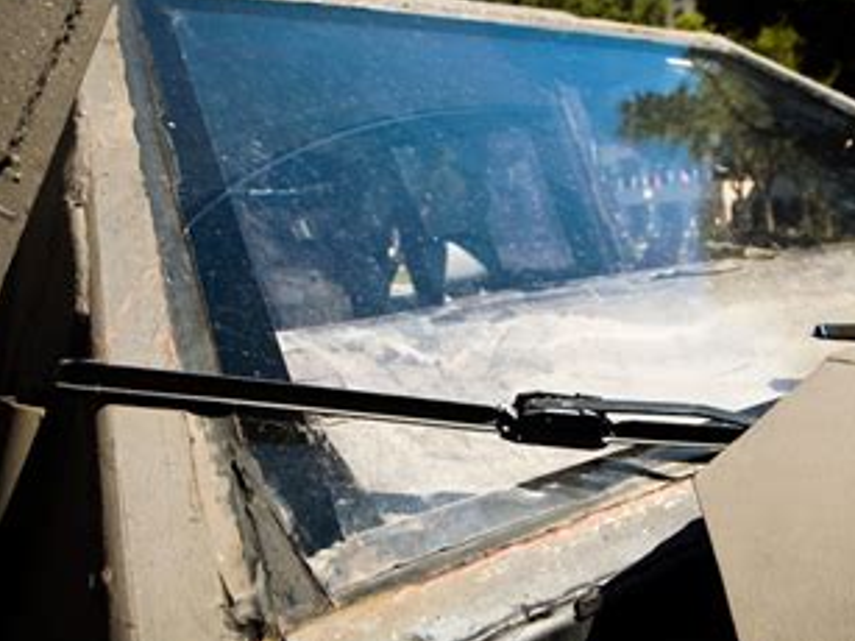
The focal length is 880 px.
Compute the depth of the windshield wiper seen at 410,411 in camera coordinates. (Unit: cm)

66.7 cm

